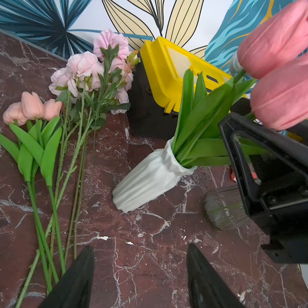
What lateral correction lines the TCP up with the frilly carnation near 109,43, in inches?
2.5 in left
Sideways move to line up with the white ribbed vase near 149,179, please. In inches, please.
0.6 in right
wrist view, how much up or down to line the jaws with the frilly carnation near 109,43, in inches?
4.7 in up
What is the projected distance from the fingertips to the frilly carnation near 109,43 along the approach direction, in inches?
14.1 in
